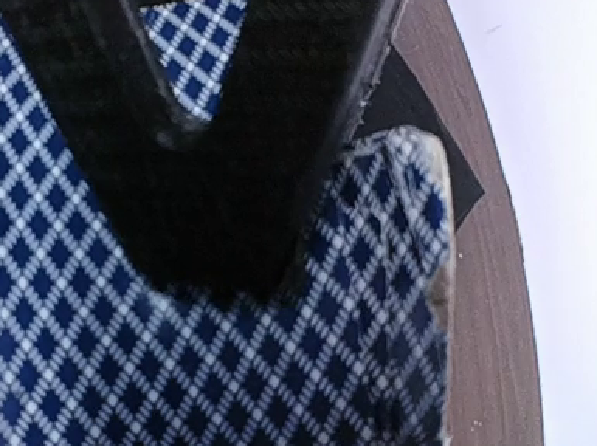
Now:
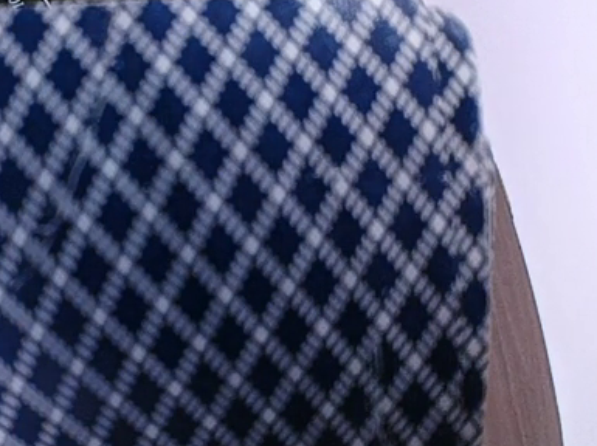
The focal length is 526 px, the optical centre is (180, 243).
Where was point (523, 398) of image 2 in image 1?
[515, 440]
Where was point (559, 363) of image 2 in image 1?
[550, 406]
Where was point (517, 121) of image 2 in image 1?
[539, 166]
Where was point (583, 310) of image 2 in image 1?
[580, 359]
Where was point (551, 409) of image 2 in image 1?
out of view
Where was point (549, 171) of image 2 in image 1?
[565, 220]
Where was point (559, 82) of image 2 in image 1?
[585, 134]
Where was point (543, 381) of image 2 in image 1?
[534, 423]
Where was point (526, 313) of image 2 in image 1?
[526, 357]
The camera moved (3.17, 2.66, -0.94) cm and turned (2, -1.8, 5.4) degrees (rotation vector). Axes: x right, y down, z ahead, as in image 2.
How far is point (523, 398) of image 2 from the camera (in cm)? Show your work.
Same point in image 1: (515, 440)
Lens distortion: too large to triangulate
Estimated depth ≈ 39.5 cm
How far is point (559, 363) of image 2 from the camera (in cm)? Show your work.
Same point in image 1: (550, 406)
Lens distortion: too large to triangulate
Estimated depth ≈ 43.0 cm
